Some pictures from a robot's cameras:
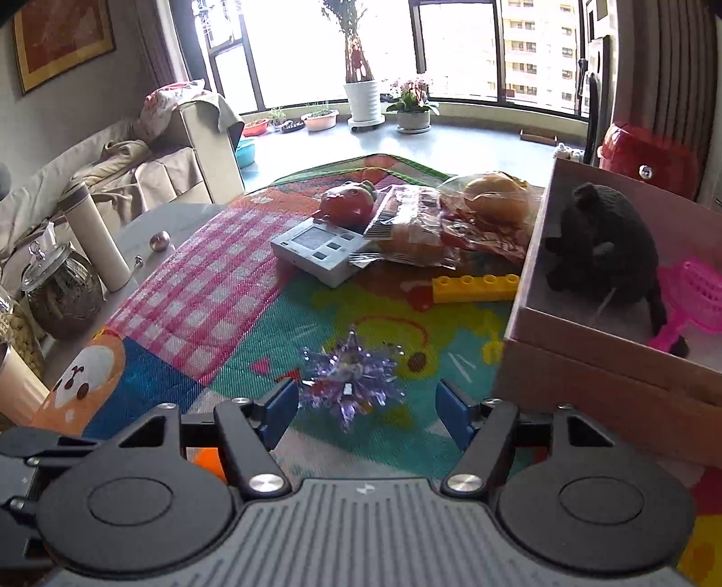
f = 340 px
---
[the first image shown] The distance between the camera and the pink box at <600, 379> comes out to 0.12 m.
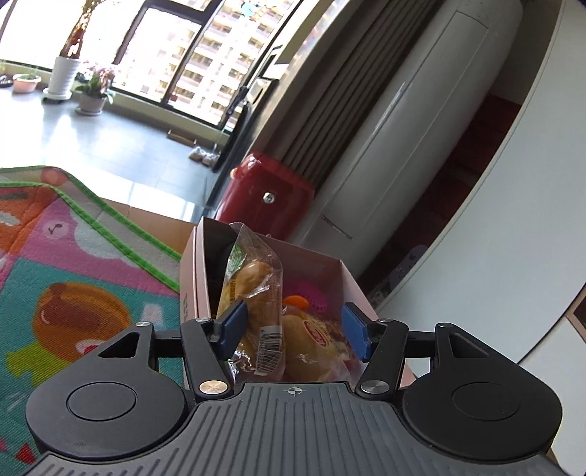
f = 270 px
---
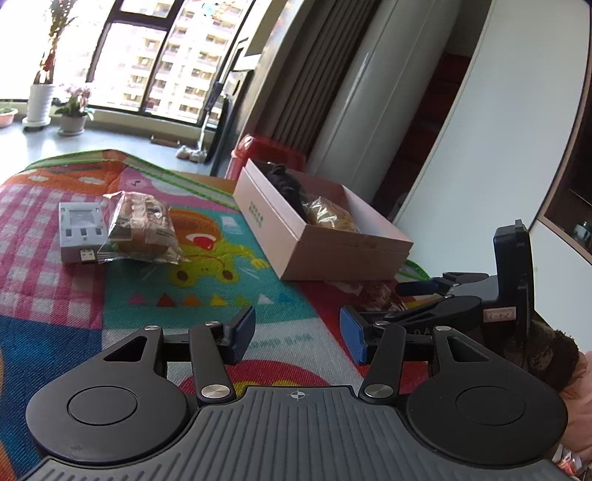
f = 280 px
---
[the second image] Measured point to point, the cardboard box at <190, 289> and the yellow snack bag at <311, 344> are 0.11 m apart.
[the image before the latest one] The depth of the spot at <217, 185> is 1.47 m.
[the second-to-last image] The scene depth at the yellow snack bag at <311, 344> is 0.20 m.
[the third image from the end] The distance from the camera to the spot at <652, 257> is 0.16 m.
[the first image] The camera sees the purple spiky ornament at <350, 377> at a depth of 0.19 m.
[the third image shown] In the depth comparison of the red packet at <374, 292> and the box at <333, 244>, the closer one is the box.
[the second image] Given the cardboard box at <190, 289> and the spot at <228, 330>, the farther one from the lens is the cardboard box at <190, 289>.
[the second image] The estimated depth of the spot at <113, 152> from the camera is 1.48 m.
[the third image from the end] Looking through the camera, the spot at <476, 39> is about 1.96 m away.
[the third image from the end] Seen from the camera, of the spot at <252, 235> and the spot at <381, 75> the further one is the spot at <381, 75>.
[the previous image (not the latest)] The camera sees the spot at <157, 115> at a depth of 2.21 m.
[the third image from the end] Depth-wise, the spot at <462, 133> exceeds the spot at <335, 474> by 2.08 m.
